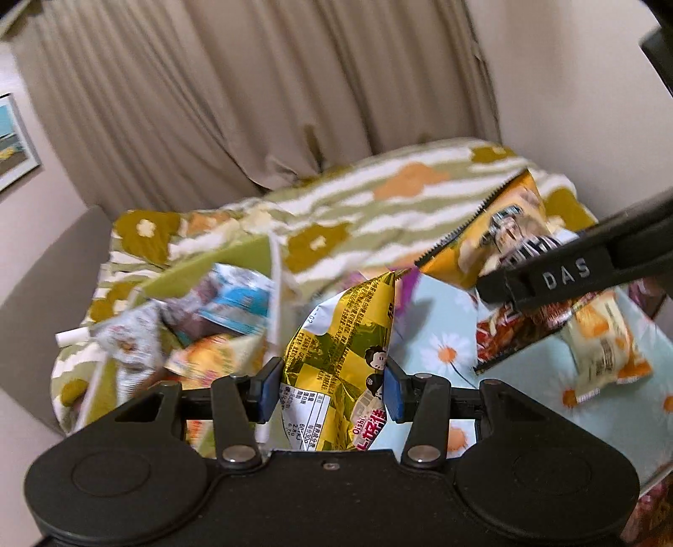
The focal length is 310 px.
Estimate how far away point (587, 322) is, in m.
0.23
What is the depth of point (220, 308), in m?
0.32
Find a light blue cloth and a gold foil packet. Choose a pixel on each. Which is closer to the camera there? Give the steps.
Light blue cloth: pixel (445, 306), depth ≈ 37.8 cm
Gold foil packet: pixel (332, 407), depth ≈ 12.3 cm
Comparison: 12.3 < 37.8
Closer to the camera: gold foil packet
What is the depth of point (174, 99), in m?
1.07
